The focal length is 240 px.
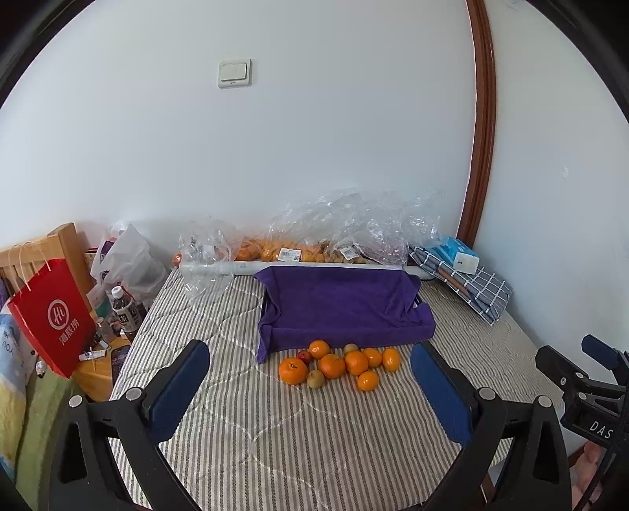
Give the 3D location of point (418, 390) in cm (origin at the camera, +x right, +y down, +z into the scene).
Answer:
(17.3, 19.0, 32.8)

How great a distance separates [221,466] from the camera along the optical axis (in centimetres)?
21.4

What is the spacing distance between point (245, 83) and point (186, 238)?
0.44 m

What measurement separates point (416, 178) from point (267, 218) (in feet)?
1.58

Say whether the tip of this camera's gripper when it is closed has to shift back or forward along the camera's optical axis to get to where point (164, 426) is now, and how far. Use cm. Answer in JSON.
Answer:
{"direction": "back", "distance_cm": 7.1}

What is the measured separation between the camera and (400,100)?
54.3 centimetres

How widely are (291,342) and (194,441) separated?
228mm

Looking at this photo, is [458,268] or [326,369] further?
[458,268]

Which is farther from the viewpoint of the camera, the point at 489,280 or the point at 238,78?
the point at 489,280

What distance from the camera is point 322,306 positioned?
49.8cm

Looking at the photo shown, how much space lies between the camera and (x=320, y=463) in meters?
0.23

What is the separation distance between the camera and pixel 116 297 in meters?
0.43

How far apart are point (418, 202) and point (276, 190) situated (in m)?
0.39

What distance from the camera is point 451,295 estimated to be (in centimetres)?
56.5

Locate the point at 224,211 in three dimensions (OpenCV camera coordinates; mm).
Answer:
(-251, -177, 656)

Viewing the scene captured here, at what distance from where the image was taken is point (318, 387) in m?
0.33

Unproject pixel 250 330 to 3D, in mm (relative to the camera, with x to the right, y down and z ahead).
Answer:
(-112, 108, 434)

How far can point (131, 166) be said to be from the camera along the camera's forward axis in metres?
0.53

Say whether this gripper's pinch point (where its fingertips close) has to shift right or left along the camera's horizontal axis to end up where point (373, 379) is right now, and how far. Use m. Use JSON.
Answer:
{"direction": "right", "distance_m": 0.094}

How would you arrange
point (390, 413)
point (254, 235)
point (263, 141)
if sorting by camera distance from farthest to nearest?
point (254, 235)
point (263, 141)
point (390, 413)

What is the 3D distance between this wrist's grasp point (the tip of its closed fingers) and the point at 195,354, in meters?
0.06

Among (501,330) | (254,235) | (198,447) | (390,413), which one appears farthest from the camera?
(254,235)

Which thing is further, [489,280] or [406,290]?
[489,280]

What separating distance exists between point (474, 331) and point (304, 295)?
0.40 m

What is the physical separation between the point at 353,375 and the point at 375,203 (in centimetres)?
45.8

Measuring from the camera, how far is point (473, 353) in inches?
15.49

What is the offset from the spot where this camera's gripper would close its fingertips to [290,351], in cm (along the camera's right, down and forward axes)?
(-3.5, 10.0, 26.8)
